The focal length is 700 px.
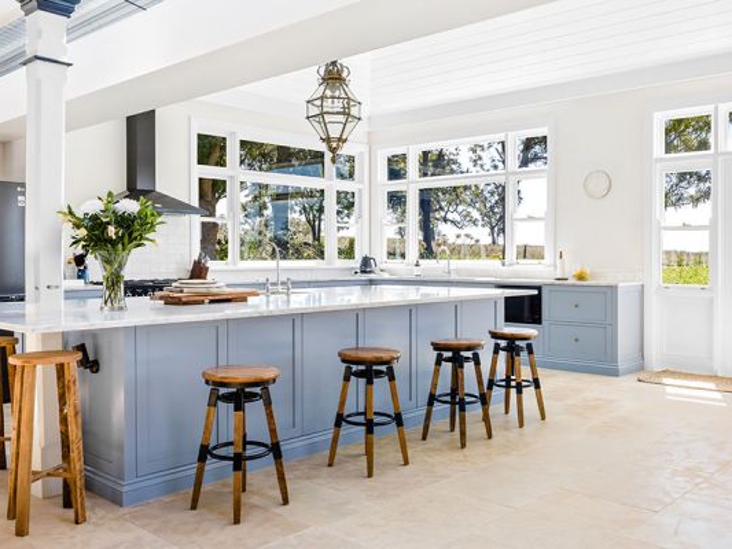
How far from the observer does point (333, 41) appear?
151 inches

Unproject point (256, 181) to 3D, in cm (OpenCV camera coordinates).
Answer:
(-132, -111, 833)

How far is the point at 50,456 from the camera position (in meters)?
3.50

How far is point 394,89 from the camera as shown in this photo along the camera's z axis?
28.9 ft

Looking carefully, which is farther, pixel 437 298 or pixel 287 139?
pixel 287 139

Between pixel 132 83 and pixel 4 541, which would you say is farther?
pixel 132 83

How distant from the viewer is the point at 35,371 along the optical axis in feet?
9.98

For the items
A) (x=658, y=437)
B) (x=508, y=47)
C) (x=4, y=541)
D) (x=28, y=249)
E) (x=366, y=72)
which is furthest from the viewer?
(x=366, y=72)

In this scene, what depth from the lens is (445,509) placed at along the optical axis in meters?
3.24

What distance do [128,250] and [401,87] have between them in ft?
18.9

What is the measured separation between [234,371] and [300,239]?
573 centimetres

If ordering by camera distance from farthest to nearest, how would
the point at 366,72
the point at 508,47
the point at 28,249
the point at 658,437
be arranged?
1. the point at 366,72
2. the point at 508,47
3. the point at 658,437
4. the point at 28,249

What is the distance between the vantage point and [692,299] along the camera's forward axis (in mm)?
6997

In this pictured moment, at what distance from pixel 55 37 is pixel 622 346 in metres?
5.63

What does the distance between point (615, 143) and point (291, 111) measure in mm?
3814

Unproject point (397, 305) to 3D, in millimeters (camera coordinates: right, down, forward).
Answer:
(207, 203, 4582)

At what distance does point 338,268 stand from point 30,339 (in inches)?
231

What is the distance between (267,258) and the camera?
8528mm

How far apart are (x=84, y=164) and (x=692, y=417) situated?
229 inches

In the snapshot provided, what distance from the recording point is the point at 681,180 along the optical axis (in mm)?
7070

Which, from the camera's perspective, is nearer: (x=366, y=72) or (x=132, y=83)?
(x=132, y=83)

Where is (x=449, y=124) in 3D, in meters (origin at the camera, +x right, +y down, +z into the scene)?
(1.05, -1.89, 8.78)

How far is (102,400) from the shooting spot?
3465mm
